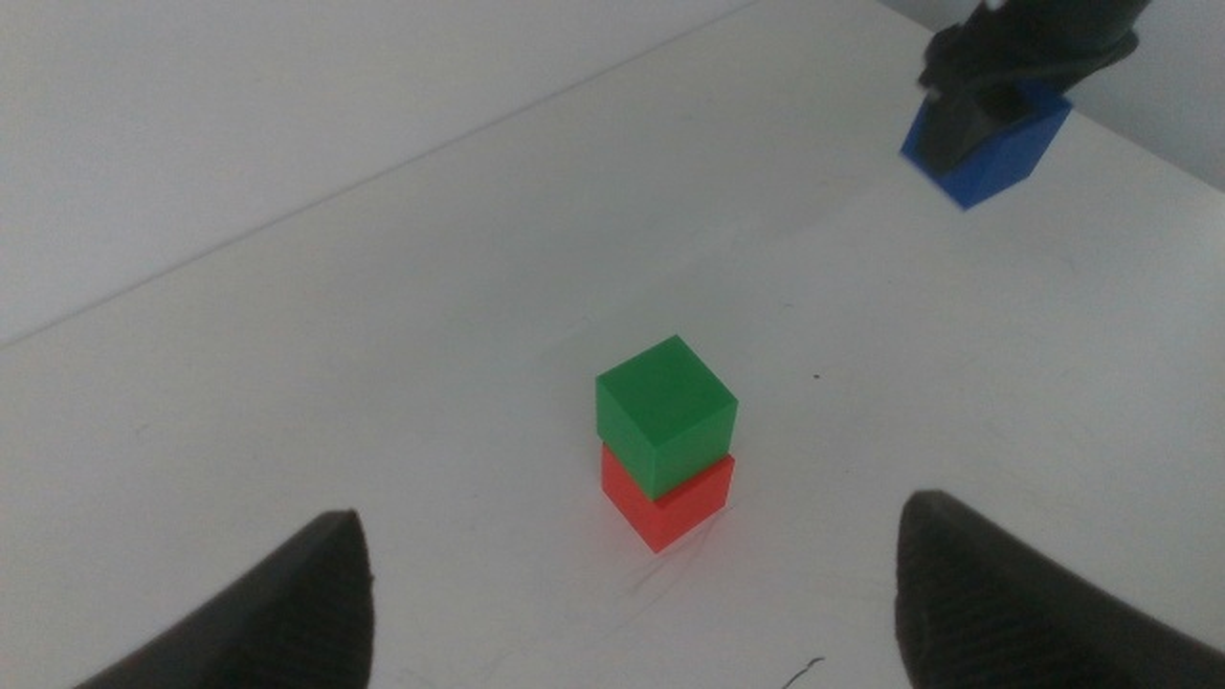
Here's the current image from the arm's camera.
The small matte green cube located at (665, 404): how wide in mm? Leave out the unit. 65
